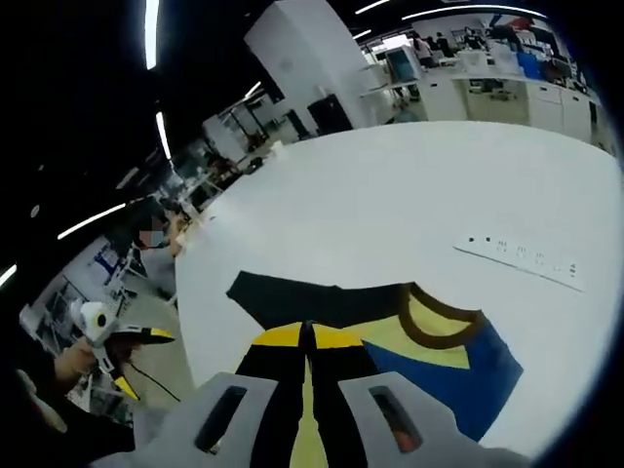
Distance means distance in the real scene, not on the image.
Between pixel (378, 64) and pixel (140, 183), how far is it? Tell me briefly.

I get 5.574 metres.

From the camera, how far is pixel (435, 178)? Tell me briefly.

It's 0.427 metres away.

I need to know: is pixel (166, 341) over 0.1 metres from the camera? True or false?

True

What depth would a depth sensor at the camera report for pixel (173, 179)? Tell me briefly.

Close to 4.345 metres.

